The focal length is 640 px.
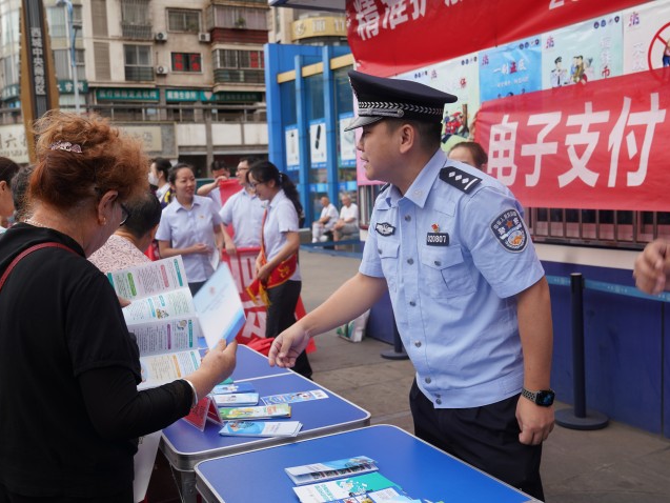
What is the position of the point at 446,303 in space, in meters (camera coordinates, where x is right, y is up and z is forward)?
(0.34, -0.16, 1.99)

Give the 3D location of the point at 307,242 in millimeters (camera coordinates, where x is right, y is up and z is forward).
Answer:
(-682, 221, 15939)

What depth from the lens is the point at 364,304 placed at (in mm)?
2375

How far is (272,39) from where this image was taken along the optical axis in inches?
1448

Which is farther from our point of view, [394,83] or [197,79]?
[197,79]

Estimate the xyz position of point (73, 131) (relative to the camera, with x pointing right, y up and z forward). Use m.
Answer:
(-0.64, 0.29, 1.54)

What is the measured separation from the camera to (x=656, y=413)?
387cm

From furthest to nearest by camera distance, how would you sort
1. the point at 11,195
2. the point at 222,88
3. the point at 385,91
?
the point at 222,88 → the point at 11,195 → the point at 385,91

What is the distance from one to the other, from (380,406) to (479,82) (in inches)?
94.3

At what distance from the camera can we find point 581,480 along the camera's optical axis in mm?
3477

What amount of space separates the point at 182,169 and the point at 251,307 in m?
1.36

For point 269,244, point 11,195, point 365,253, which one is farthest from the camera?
point 269,244

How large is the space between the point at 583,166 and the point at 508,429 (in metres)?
2.30

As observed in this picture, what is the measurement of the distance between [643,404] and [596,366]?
1.18ft

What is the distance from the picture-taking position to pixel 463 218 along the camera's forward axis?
1932 millimetres

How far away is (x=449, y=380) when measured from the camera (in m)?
2.01

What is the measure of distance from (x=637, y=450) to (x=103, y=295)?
3.37 meters

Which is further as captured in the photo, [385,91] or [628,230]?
[628,230]

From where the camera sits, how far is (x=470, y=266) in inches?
77.5

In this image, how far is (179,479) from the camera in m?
2.22

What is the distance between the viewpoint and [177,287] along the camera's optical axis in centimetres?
222

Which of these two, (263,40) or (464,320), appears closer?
(464,320)

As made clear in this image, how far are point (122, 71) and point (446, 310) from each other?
36457 millimetres
